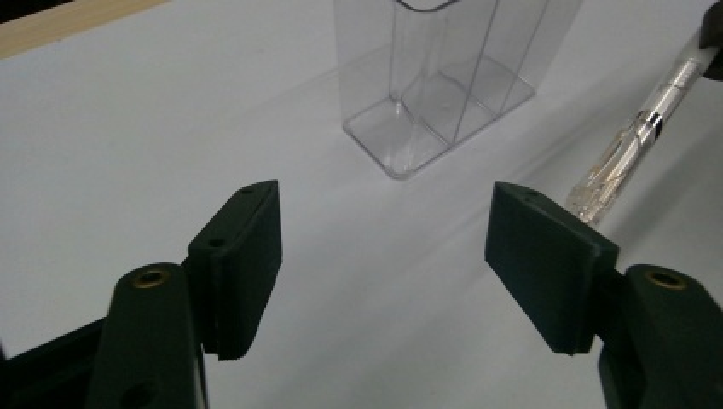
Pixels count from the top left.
Comparing how far the pen at pixel (x=623, y=152) and point (x=33, y=144) are from the camera, the farther is point (x=33, y=144).
Measured from the camera, point (x=609, y=336) is 2.8 inches away.
The direct distance between the holder at pixel (x=442, y=77) and point (x=609, y=336) works out to 4.8 inches.
The camera is separated from point (x=480, y=145) by 9.0 inches.
